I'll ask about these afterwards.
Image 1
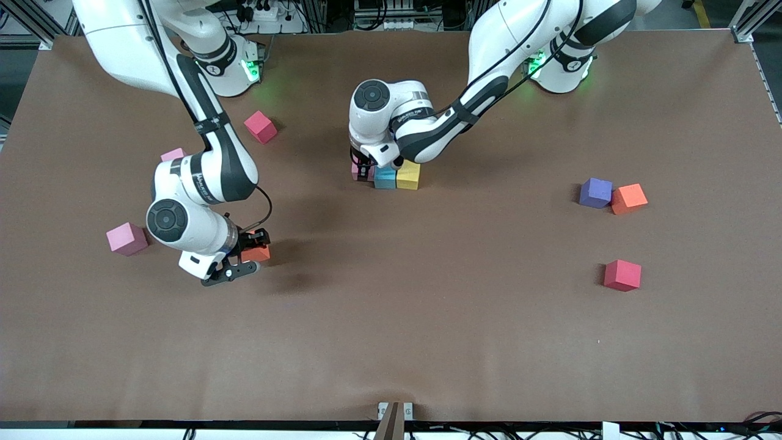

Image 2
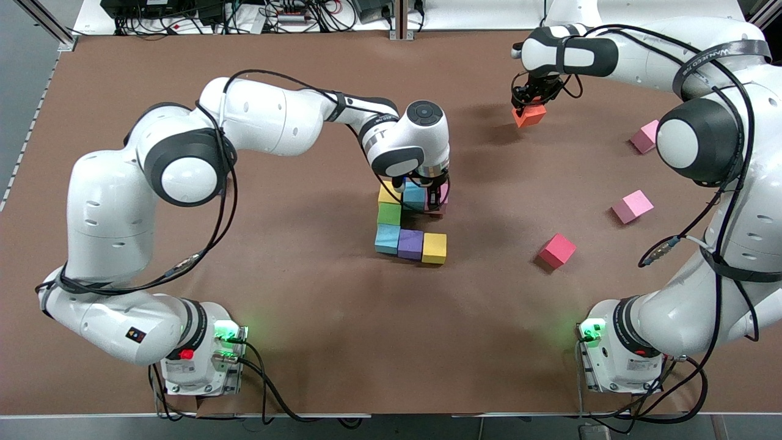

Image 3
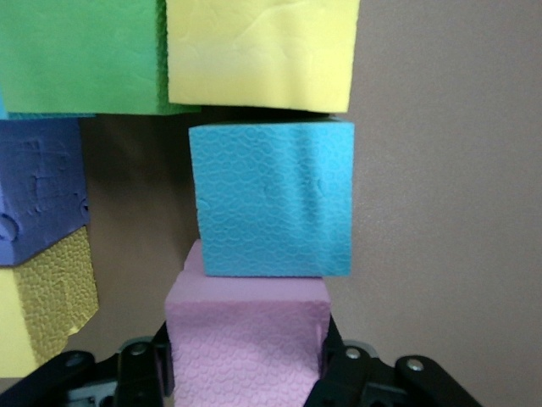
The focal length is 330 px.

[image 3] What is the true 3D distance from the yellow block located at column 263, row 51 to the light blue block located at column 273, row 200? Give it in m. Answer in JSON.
{"estimate_m": 0.052}
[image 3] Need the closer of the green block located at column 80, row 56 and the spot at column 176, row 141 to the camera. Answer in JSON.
{"estimate": "green block located at column 80, row 56"}
